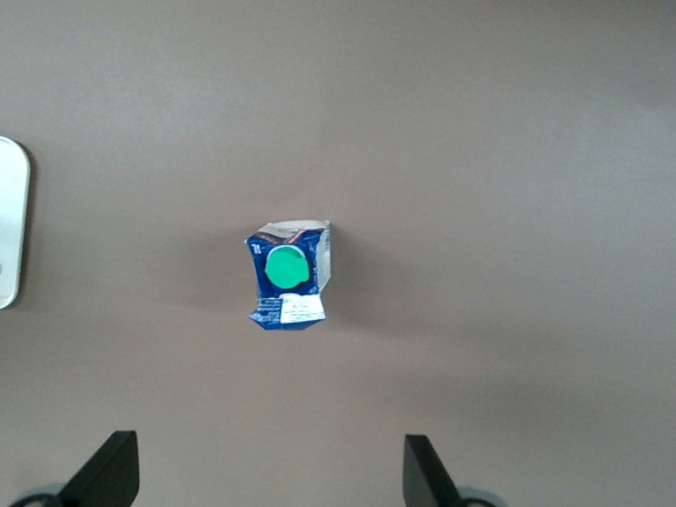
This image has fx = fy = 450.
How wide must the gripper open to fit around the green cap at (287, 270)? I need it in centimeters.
3.4 cm.
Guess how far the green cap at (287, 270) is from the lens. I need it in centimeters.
35.5 cm.
